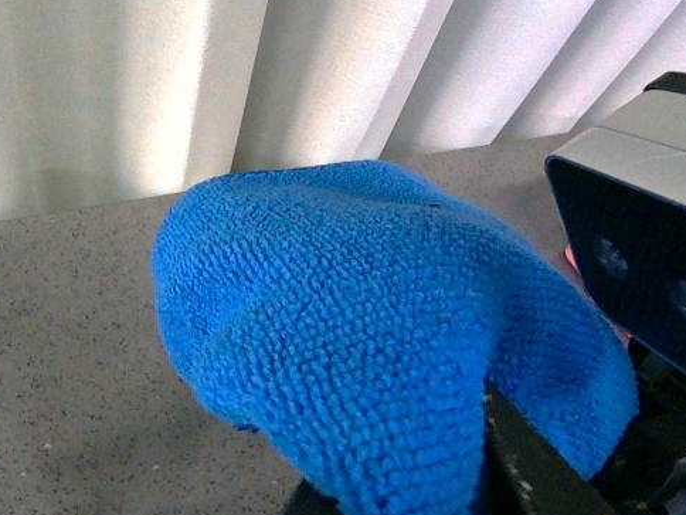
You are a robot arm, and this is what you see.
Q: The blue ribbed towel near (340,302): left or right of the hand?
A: left
